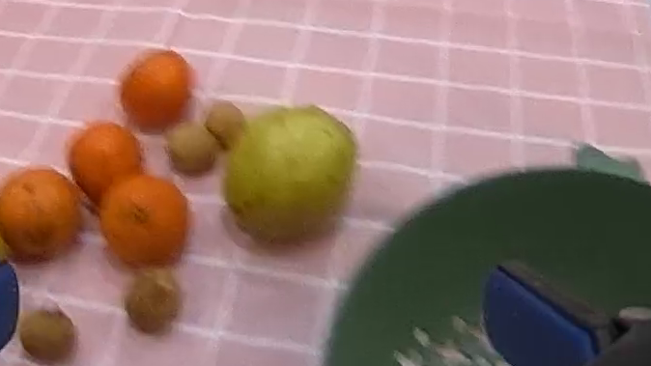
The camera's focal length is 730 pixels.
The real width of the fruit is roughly 6 cm.
